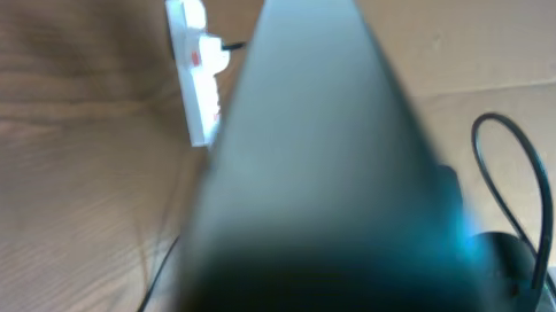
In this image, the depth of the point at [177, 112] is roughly 51.1 cm.
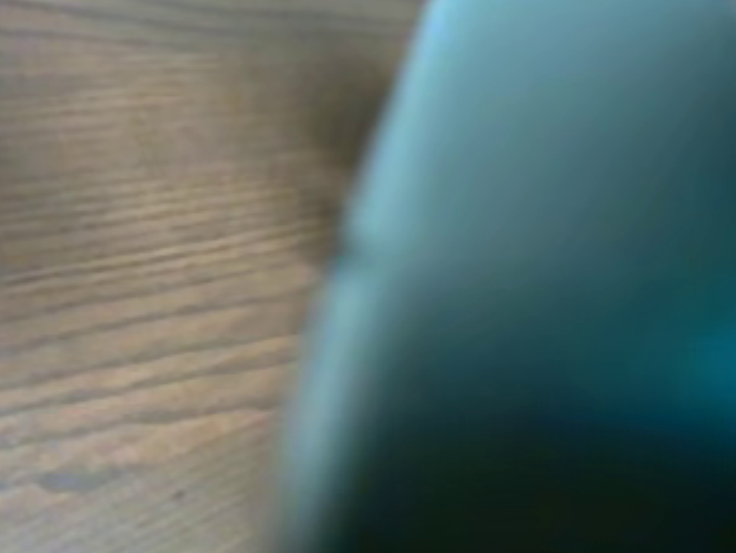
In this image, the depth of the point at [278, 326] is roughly 42.4 cm.
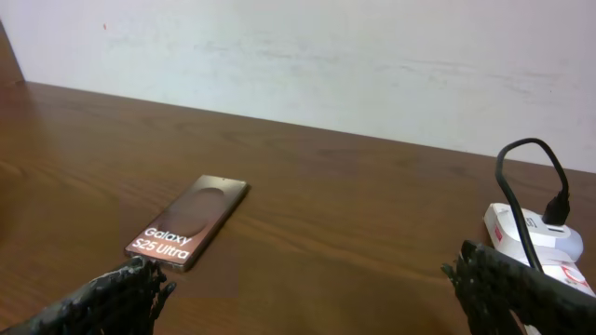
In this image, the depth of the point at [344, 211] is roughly 39.7 cm.
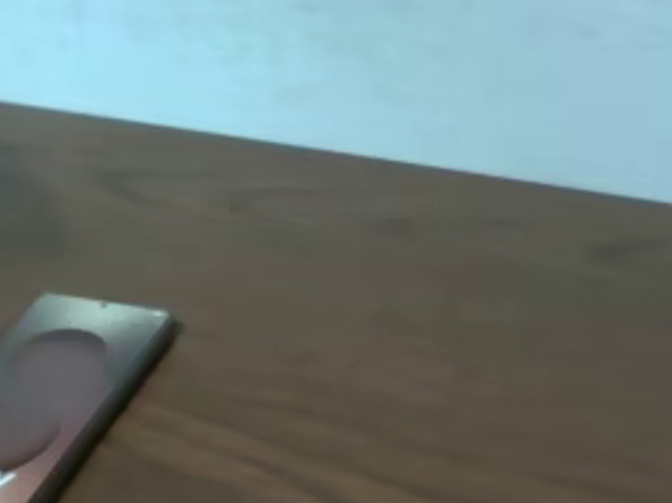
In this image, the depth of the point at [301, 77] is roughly 62.6 cm.
